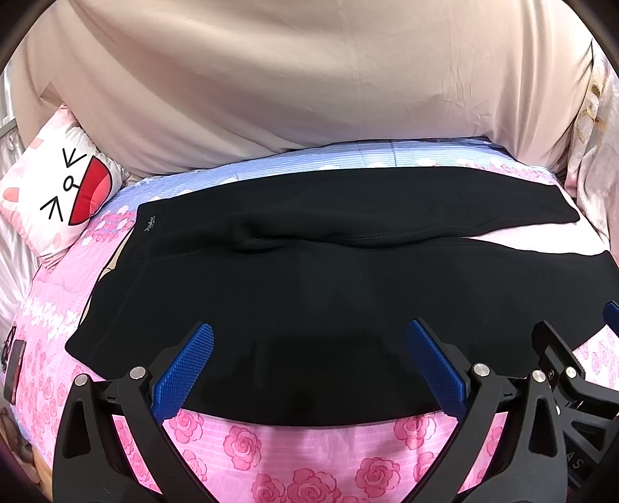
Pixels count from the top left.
Which is farther out, the surface at (390,351) or the surface at (129,136)?
Answer:
That's the surface at (129,136).
Does the surface at (375,336) fall at a range of less than 0.3 m from the camera?
Answer:
Yes.
Tell me the distance between the surface at (250,266) and the surface at (390,351).
Answer:
Best guess: 0.163 m.
